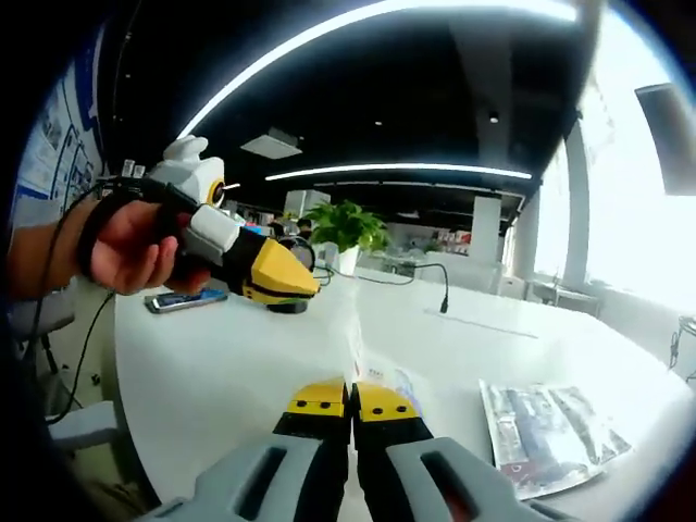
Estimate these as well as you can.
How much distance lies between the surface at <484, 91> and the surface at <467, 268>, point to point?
~2.14 metres.
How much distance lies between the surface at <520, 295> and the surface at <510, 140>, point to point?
~2.14 metres.
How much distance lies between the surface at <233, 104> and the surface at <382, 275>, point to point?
~3.42 metres.
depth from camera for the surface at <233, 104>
~2.38 metres.
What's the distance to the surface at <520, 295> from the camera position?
~2.32 metres.
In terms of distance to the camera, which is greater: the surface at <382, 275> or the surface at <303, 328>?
The surface at <382, 275>.
